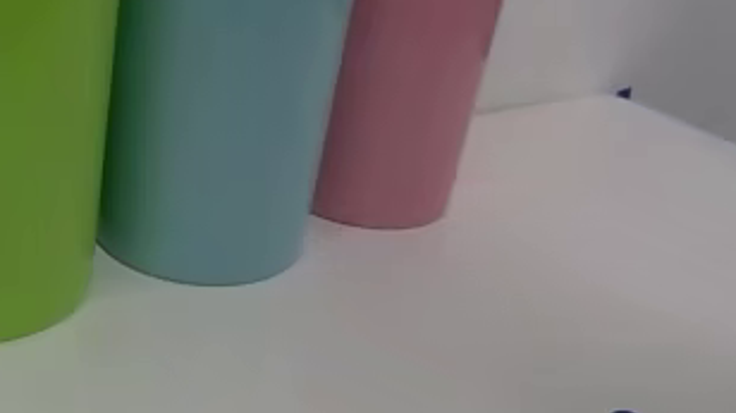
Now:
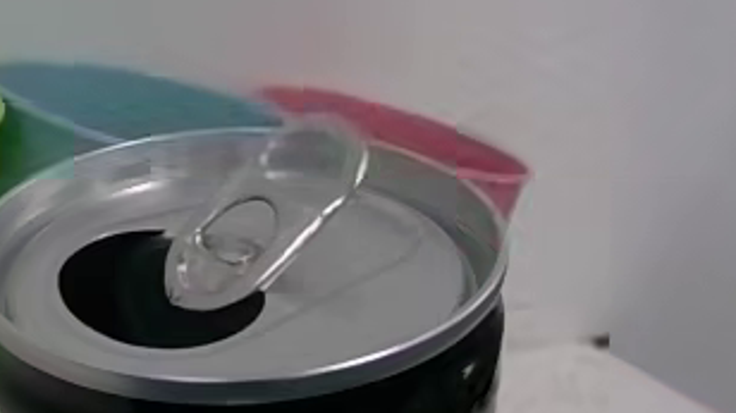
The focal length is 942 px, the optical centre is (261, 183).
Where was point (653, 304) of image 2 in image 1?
[669, 55]
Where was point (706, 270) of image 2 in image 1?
[718, 22]
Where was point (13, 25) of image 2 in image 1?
out of view
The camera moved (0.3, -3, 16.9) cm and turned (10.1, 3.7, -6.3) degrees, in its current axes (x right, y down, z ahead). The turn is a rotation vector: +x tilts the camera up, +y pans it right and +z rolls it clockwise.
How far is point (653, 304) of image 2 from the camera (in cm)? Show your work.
Same point in image 1: (669, 55)
Lens distortion: small
Corrected for the turn = (669, 55) rotated by (-10.1, -3.7, 6.3) degrees = (599, 264)
Parallax in x = 599 - 653 = -54 px
Pixels from centre = 599 - 261 = 338 px
Depth = (focal length · move right - pixels from centre · move ahead) / parallax = (942 · 0.3 - 338 · 16.9) / (-54) = (282.6 - 5712.2) / (-54) = -5429.6 / (-54) = 100.5 cm
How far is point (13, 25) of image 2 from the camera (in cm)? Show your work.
Same point in image 1: out of view, so can't triangulate
Estimated depth ≈ 47.4 cm
